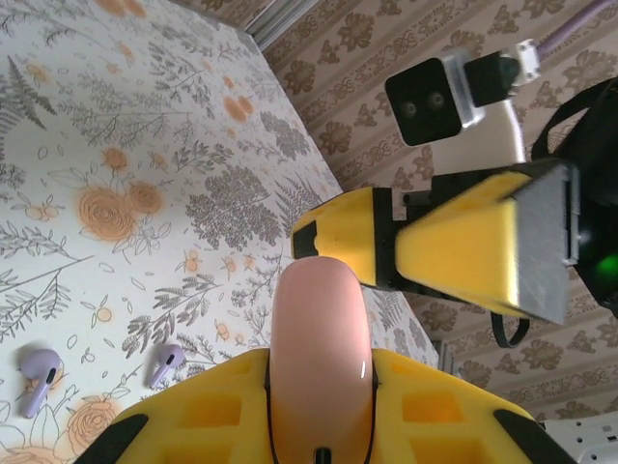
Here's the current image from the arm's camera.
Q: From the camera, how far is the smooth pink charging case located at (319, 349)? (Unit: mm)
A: 70 millimeters.
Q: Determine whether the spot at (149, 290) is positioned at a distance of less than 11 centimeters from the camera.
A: No.
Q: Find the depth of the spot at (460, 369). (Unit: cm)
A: 76.8 centimeters.
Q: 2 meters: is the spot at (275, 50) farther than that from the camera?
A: No.
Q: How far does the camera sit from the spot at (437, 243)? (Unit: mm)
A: 126 millimeters.
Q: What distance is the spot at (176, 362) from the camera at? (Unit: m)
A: 0.256 meters.
